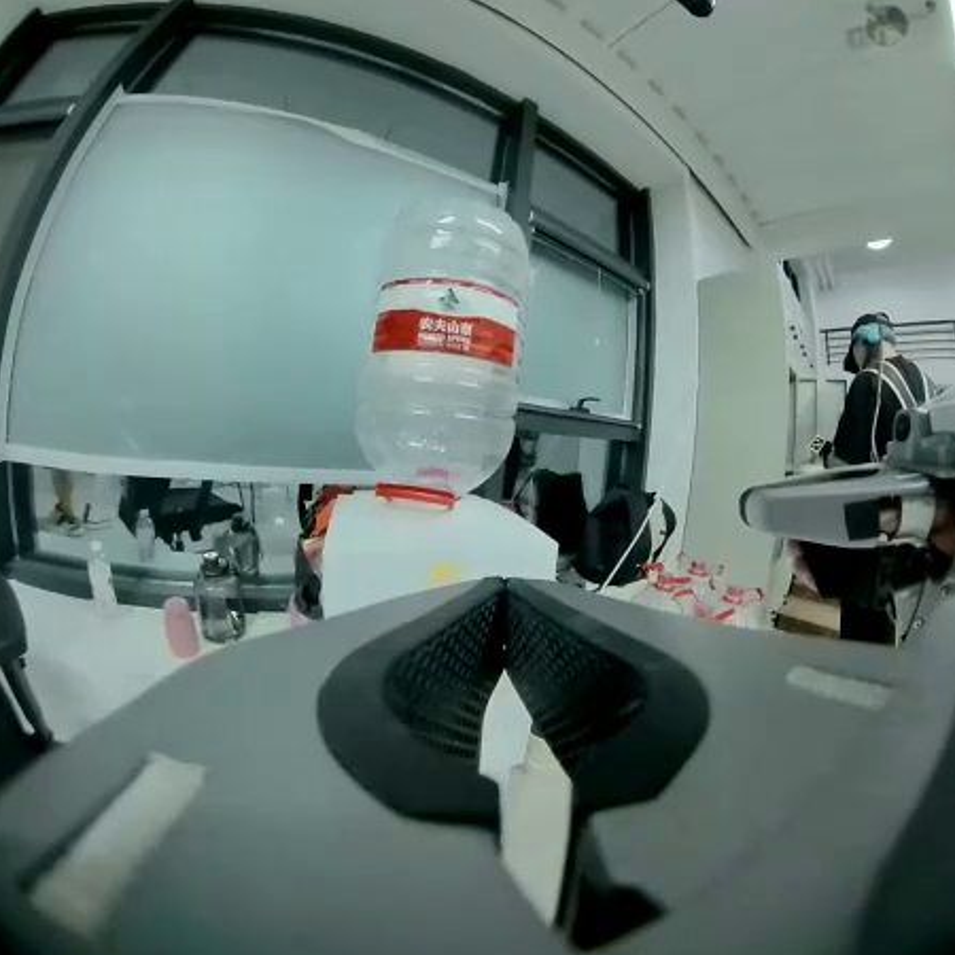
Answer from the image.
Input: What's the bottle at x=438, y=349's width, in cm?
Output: Maybe 19.1 cm.
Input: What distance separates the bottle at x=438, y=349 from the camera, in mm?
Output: Roughly 378 mm from the viewpoint.
